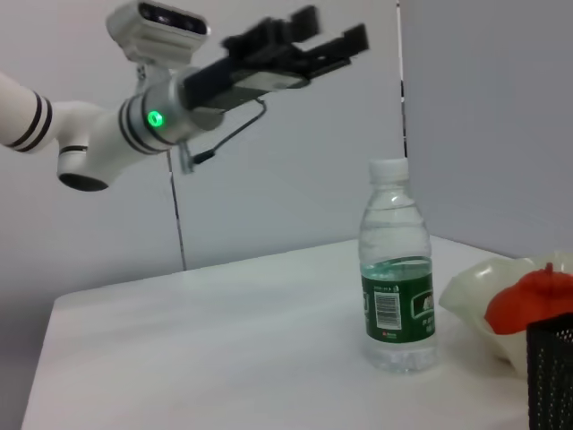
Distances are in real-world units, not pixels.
(1) So how far is the point at column 142, row 396 from the point at column 40, row 20?
Solution: 56.5 centimeters
(2) Is the point at column 149, row 260 nearer than 50 centimeters to the camera or not?
Solution: no
(3) depth from camera for the point at column 489, row 104
Solution: 74.5 centimeters
(4) In this picture, how far from the camera is the point at column 366, row 105?
Solution: 92.4 centimeters
(5) Judging from the image, how far is the point at column 494, row 107 from the point at column 489, row 104?
Solution: 1.1 centimeters
(6) Which is nearer in depth, the point at column 494, row 107 or the point at column 142, row 396?
Solution: the point at column 142, row 396
(7) How far away from the viewer does the point at column 269, row 304 sit?
Solution: 65.8 centimeters
(8) How far is the point at column 40, row 20 from where the picture was taken?
Solution: 76.1 centimeters
